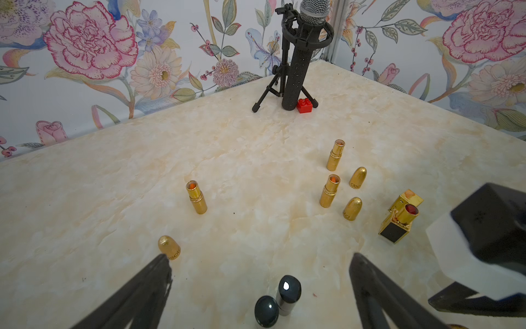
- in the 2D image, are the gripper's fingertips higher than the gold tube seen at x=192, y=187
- No
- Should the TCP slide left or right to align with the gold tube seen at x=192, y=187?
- Left
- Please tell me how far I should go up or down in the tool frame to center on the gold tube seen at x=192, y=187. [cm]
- Down: 6.2 centimetres
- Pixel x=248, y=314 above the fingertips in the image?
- No
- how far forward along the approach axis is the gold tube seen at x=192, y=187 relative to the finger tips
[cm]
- 15.3 centimetres
